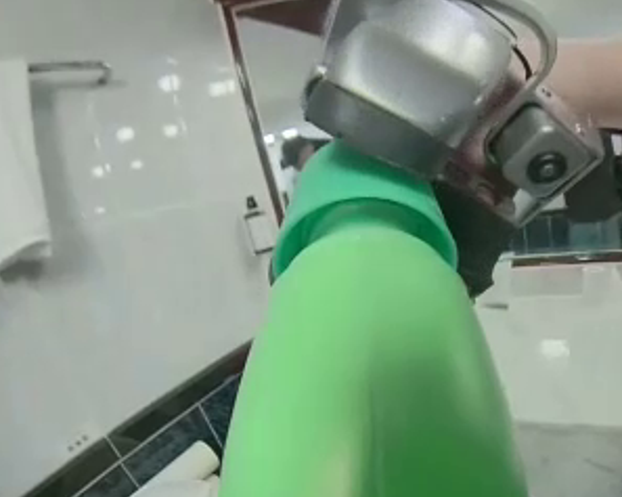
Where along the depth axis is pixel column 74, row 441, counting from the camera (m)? 0.488
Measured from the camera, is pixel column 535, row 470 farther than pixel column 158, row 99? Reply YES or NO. NO
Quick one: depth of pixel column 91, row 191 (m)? 0.651
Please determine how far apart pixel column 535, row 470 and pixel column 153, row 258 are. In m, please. 0.906
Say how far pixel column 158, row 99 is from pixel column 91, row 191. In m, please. 0.308
